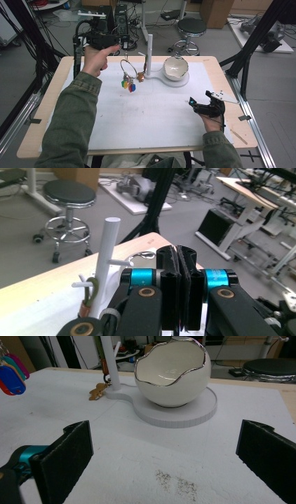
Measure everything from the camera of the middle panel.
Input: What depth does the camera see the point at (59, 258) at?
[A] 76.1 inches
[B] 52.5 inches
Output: [B]
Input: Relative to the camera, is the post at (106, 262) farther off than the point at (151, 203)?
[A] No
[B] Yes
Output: [A]
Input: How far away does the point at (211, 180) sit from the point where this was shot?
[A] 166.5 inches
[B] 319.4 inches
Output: [A]
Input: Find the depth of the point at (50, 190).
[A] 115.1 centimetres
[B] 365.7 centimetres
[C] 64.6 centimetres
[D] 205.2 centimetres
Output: [A]
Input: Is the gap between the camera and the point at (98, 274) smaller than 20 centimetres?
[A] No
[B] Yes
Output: [A]
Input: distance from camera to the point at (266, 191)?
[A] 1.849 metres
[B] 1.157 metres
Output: [A]
